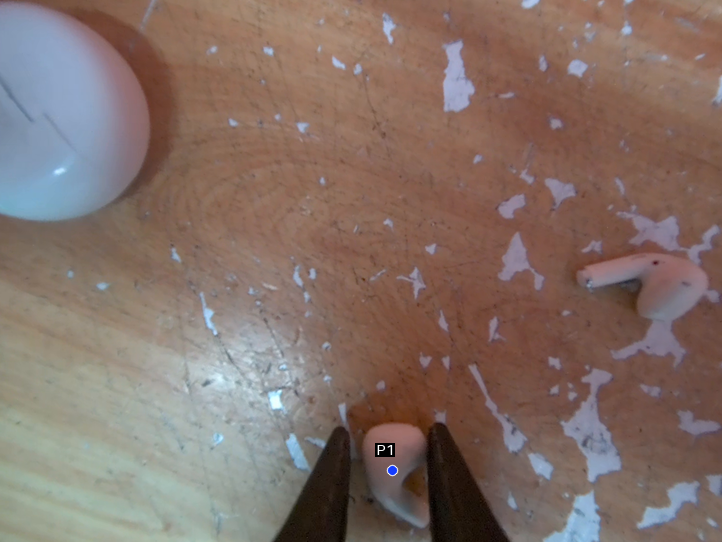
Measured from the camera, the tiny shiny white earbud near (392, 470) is 9 centimeters away.
